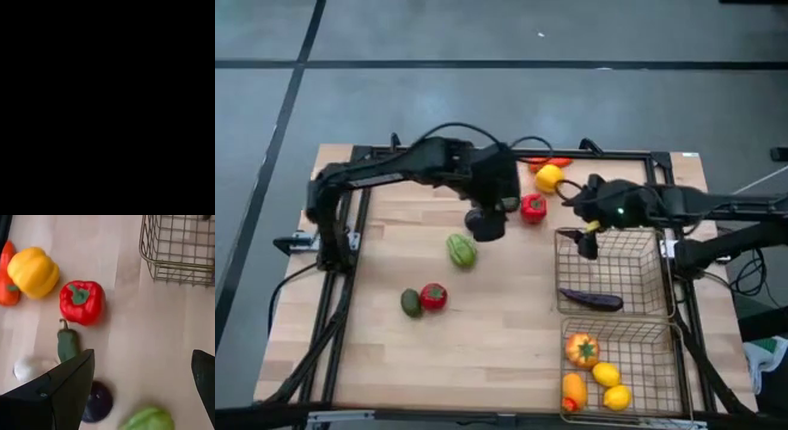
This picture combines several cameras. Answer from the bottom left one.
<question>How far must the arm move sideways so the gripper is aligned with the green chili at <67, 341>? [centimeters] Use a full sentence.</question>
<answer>With respect to the gripper tips, the lateral displacement of the green chili at <67, 341> is 11.4 centimeters to the left.</answer>
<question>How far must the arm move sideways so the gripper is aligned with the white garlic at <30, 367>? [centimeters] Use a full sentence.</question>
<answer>With respect to the gripper tips, the lateral displacement of the white garlic at <30, 367> is 17.2 centimeters to the left.</answer>
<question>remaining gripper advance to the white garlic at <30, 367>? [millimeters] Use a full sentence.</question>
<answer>Projected onto the approach axis, the distance from the fingertips to the white garlic at <30, 367> comes to 180 millimeters.</answer>
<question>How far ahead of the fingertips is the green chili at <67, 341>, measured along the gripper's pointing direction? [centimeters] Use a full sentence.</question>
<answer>The green chili at <67, 341> lies ahead of the gripper tips, along the gripper axis, by 20.6 centimeters.</answer>
